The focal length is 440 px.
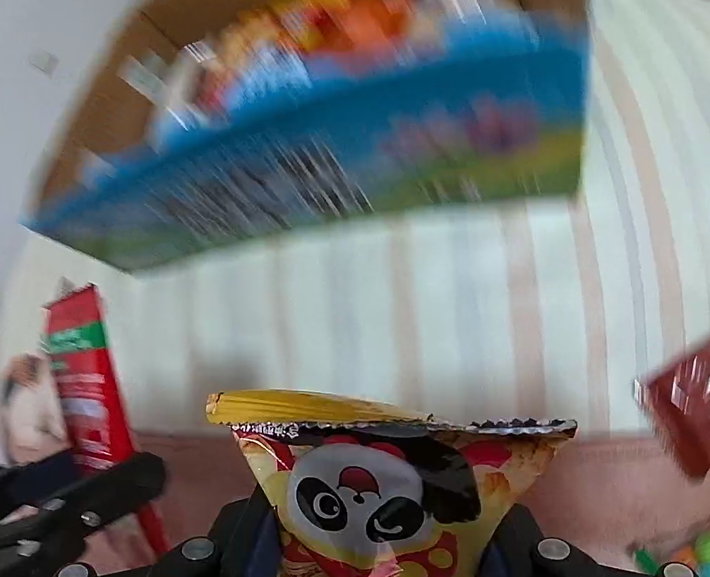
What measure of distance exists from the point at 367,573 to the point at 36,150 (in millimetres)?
1285

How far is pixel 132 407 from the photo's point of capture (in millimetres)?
292

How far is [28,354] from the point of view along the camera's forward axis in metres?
0.378

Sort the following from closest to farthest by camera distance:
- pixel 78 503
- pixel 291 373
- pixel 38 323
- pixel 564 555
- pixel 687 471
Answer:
pixel 564 555
pixel 78 503
pixel 687 471
pixel 291 373
pixel 38 323

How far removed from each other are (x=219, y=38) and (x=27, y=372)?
39.3 cm

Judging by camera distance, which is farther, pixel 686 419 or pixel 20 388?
pixel 20 388

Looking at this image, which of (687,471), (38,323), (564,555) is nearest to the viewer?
(564,555)

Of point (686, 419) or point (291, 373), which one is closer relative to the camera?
point (686, 419)

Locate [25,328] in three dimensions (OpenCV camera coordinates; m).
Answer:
(-0.377, 0.029, 0.391)

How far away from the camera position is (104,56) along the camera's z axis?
0.286m

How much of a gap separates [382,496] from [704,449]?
181 mm

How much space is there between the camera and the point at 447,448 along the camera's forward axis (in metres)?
0.075

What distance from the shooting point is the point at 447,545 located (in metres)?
0.078

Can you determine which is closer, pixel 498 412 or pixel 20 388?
pixel 498 412

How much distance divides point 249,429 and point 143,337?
0.251 m

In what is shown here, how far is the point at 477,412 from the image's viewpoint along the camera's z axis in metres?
0.193

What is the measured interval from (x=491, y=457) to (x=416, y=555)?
0.093 feet

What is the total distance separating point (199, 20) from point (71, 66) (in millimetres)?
1093

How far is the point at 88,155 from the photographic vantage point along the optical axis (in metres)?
0.278

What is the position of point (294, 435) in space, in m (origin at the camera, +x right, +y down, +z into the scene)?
(-0.012, 0.029, 0.082)

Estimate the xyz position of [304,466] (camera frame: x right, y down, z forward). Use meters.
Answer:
(-0.010, 0.035, 0.082)

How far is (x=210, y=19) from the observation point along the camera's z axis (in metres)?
0.316

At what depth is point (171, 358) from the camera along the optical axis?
10.86 inches
